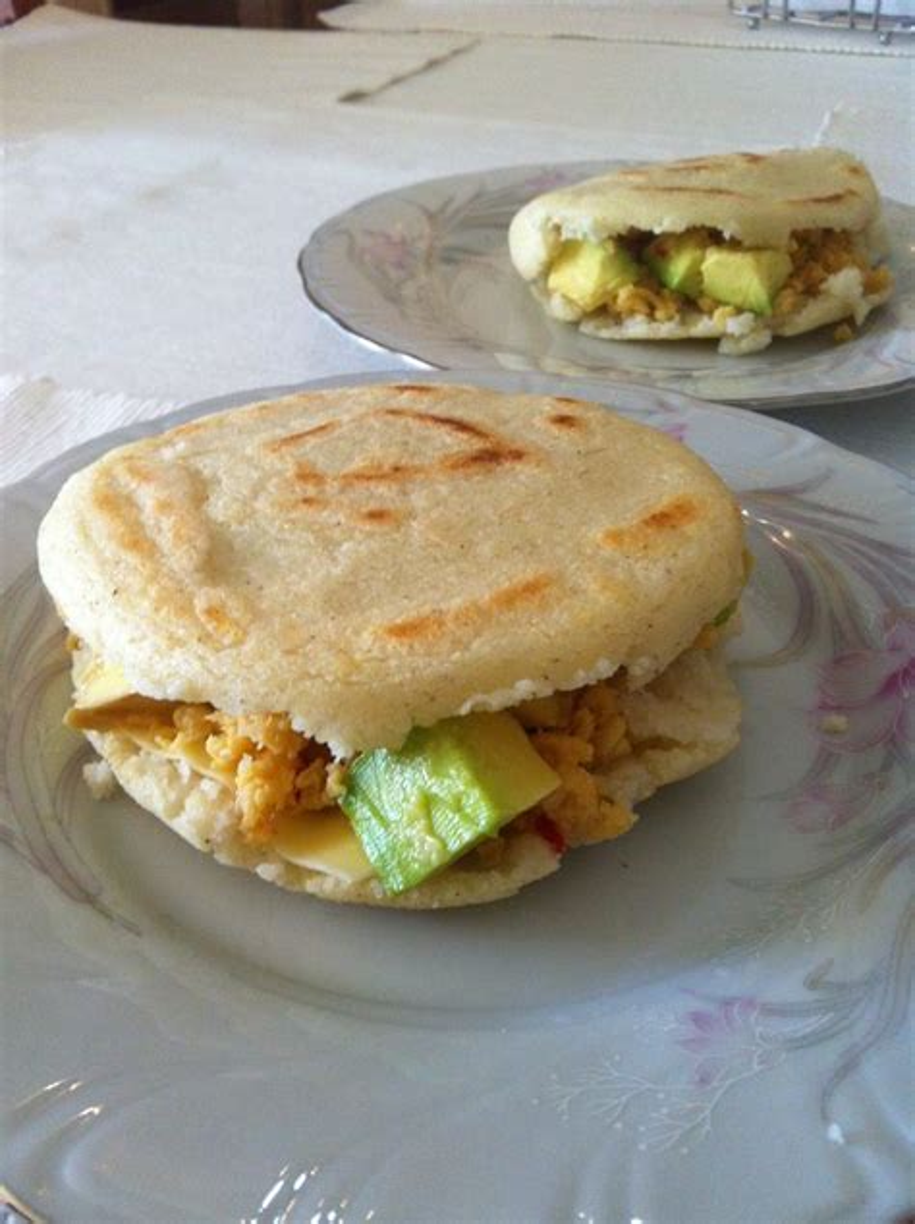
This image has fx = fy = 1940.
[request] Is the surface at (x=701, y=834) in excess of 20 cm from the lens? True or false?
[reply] true
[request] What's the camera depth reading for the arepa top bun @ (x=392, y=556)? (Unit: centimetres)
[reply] 29.9 cm
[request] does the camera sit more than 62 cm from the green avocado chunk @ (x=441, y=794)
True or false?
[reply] false
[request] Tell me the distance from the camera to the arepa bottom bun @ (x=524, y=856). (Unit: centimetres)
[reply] 29.0 cm
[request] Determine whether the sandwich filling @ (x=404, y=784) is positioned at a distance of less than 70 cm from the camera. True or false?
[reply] true
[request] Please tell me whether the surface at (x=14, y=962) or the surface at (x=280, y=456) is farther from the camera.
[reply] the surface at (x=280, y=456)
